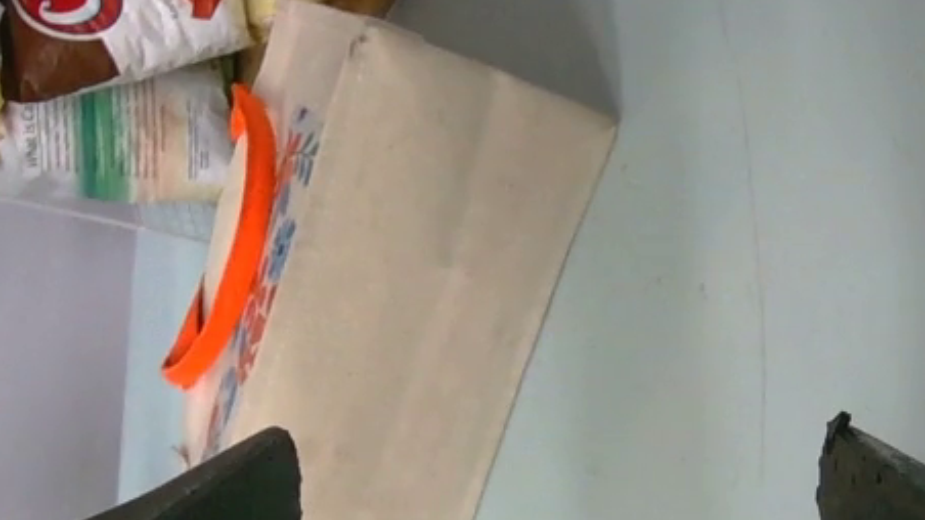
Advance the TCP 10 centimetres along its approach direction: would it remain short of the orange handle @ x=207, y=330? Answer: Yep
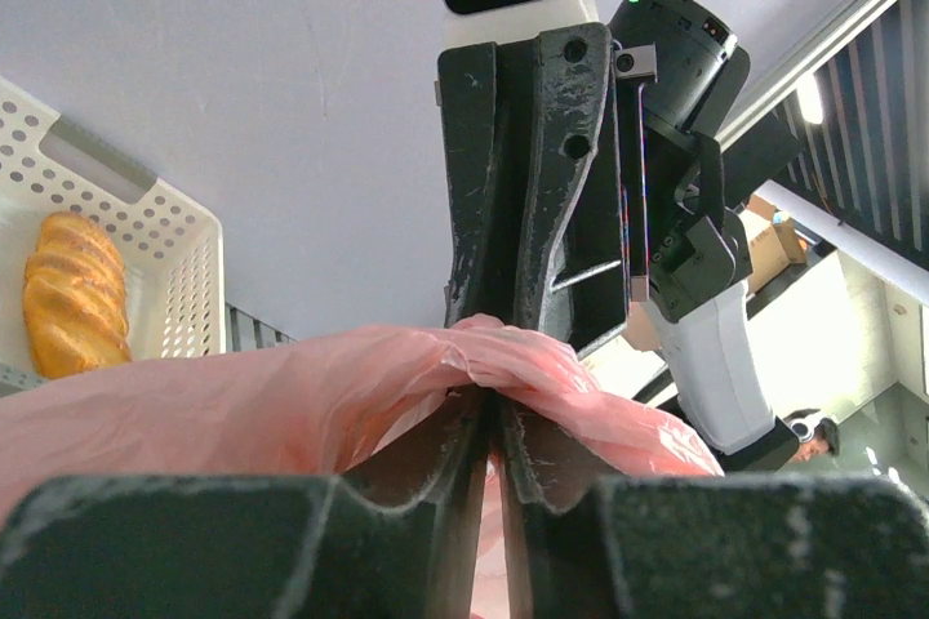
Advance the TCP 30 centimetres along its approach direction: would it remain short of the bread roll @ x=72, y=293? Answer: Nope
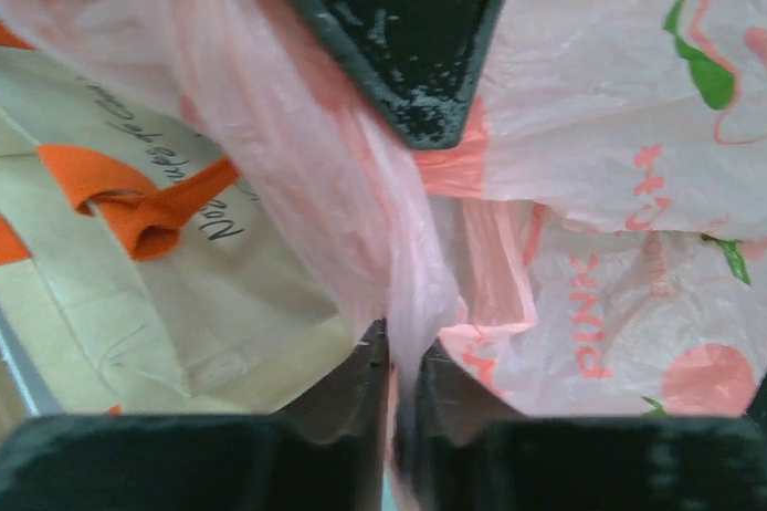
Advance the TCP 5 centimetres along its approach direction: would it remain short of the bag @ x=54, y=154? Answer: Yep
